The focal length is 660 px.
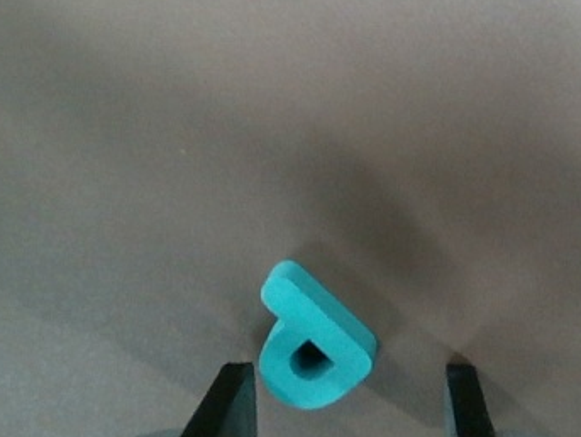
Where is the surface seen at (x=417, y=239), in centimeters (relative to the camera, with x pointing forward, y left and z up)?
(14.4, -2.8, -0.5)

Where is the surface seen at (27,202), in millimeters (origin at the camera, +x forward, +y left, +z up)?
(163, 60, 4)

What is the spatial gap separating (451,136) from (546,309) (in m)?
0.045

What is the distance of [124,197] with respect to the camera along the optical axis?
0.157 metres

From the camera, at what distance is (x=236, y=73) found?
14.0 centimetres

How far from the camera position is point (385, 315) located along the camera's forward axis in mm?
153

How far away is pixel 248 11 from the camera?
134mm

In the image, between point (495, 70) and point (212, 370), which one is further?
point (212, 370)

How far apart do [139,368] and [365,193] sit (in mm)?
74

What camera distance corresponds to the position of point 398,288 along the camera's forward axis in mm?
149

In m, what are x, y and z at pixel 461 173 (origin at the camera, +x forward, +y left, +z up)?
(0.136, -0.036, 0.009)

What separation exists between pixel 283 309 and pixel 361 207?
0.028 metres

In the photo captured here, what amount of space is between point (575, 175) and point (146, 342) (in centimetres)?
10.9

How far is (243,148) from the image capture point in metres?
0.145

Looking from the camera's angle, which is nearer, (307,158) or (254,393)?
(307,158)

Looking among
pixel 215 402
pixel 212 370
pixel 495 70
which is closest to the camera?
pixel 495 70

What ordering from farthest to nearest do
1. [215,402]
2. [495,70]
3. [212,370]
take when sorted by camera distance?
[212,370] > [215,402] > [495,70]

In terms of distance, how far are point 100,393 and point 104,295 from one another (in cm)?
2.8

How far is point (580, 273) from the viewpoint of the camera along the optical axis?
0.452ft

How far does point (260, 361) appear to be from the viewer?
15.5 cm

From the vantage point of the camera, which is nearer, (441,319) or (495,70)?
(495,70)

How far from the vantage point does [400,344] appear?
0.507 feet

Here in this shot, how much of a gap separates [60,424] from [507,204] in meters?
0.128
